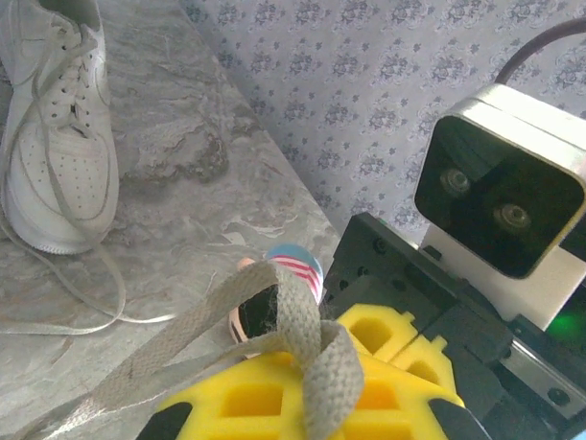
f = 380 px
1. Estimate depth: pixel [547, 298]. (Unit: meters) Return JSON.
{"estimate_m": 0.121}
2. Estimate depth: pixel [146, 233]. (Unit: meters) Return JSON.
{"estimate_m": 0.403}
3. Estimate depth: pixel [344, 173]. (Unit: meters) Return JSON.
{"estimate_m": 0.727}
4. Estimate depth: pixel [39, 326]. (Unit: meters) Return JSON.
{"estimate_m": 0.293}
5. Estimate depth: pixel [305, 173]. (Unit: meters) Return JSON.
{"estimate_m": 0.765}
